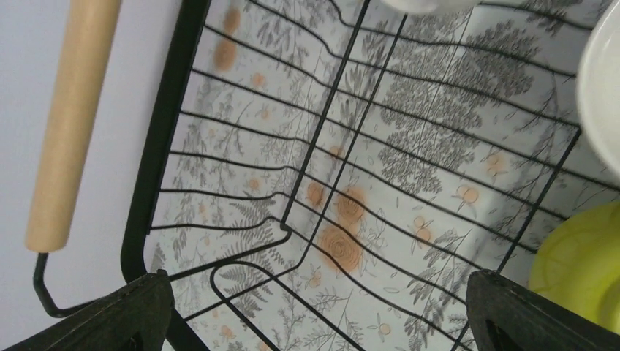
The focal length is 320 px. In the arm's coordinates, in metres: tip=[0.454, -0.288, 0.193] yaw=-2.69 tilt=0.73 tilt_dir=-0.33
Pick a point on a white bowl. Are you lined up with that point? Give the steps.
White bowl: pixel (599, 65)
Going straight down, the gripper lands at: (442, 228)
Offset right in the image: about 0.084 m
Offset up in the image: about 0.083 m
Image right, in the arm's axes = (cos(yaw), sin(yaw)) = (cos(-2.69), sin(-2.69)) = (-0.900, -0.436)
Image up, in the arm's axes = (-sin(yaw), cos(yaw)) = (0.436, -0.900)
Move = offset right * image right + offset up * image up = 0.084 * (-0.900, -0.436) + 0.083 * (0.436, -0.900) = (-0.039, -0.111) m
Target = tip + move = (0.454, -0.288) + (-0.039, -0.111) = (0.415, -0.399) m
Distance to move = sqrt((-0.039)^2 + (-0.111)^2) = 0.118 m
Lined up (within 0.02 m)? 0.118 >= 0.02, so no
